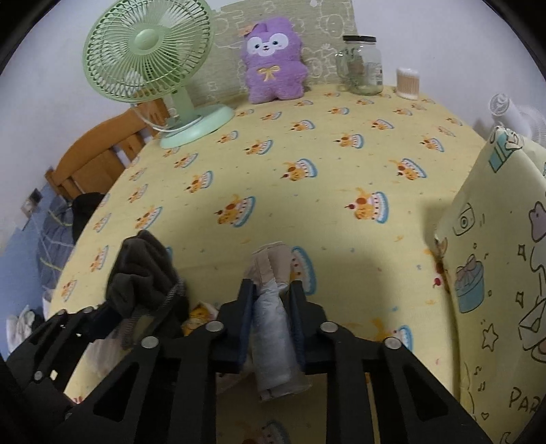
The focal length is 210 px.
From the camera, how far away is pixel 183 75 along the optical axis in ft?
0.80

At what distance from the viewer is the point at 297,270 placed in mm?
139

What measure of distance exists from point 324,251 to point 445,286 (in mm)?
93

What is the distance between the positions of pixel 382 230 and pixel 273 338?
0.361ft

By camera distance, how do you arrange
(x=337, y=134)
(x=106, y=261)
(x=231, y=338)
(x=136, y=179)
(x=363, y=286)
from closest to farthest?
(x=231, y=338) → (x=363, y=286) → (x=106, y=261) → (x=337, y=134) → (x=136, y=179)

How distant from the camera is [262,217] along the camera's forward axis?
17.6 cm

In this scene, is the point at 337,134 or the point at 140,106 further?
the point at 140,106

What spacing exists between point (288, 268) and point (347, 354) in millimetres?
63

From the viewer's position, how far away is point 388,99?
0.31m

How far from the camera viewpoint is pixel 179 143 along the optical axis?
0.34m

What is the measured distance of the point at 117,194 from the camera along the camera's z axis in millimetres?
290

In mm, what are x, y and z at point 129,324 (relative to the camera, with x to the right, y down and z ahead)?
(-91, 58, 103)

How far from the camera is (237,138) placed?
0.29 m

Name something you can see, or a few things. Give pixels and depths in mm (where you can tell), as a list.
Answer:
- yellow cake-print tablecloth [307,143]: 238 mm
- yellow patterned fabric bin [495,273]

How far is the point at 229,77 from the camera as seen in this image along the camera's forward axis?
43.0 cm

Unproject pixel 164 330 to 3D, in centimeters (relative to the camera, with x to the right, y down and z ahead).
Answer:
(-5.8, 5.3, 9.6)

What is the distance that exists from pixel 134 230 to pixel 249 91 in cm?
37.6

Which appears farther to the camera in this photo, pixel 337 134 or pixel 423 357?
pixel 337 134
